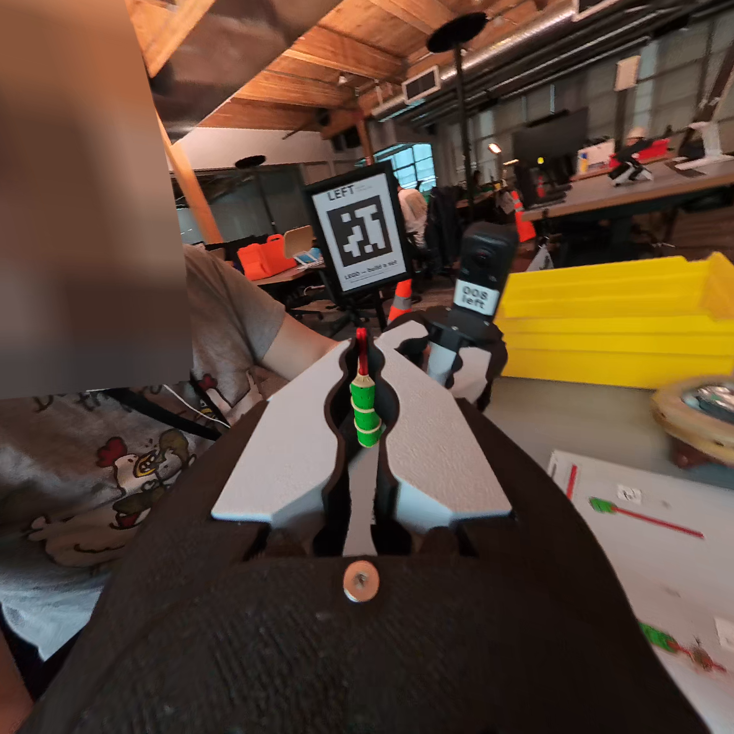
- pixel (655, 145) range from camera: 2.73 m.
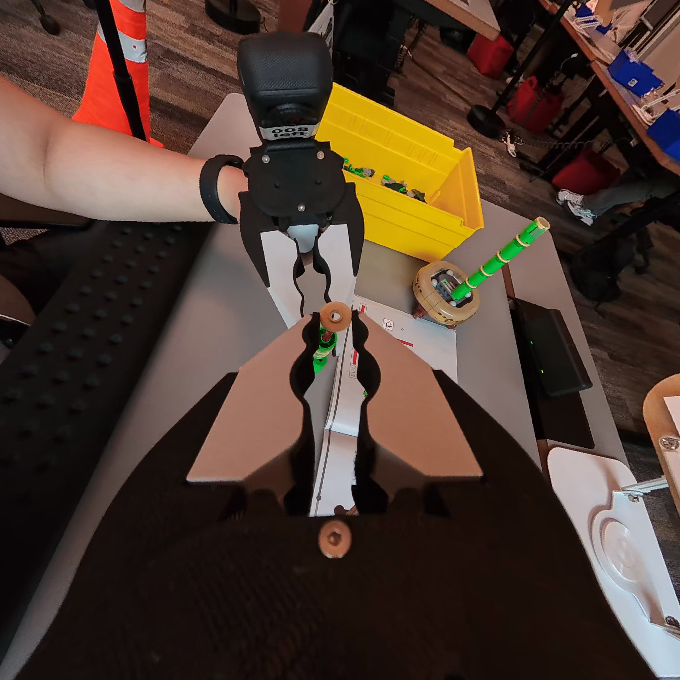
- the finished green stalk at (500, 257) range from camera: 0.33 m.
